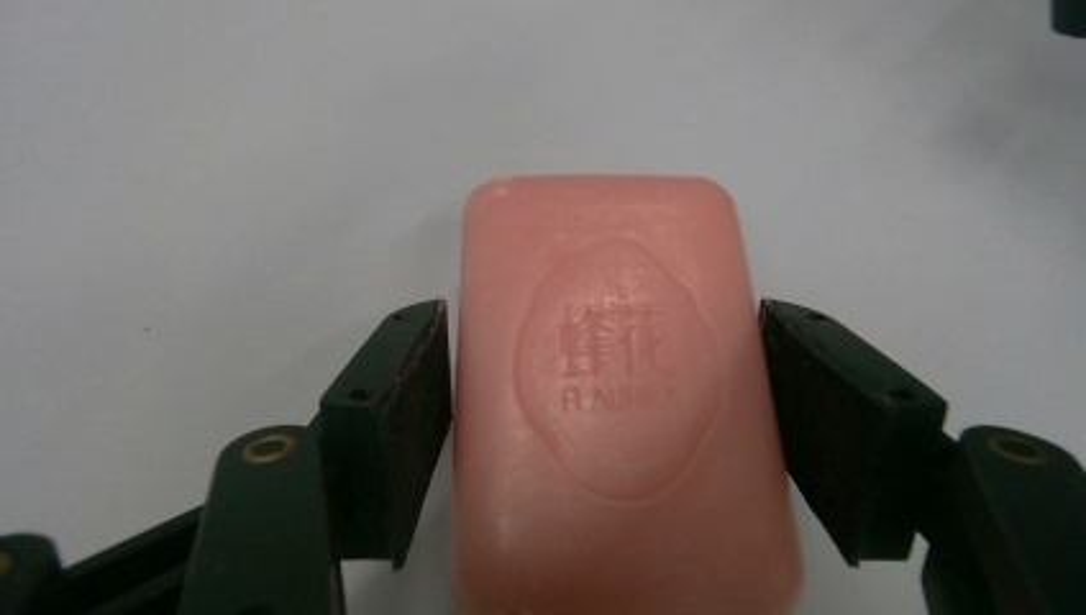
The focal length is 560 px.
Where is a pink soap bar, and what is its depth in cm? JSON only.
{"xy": [623, 508], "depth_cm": 7.2}
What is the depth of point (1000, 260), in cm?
13.2
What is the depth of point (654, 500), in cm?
7.3
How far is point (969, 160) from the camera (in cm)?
14.3
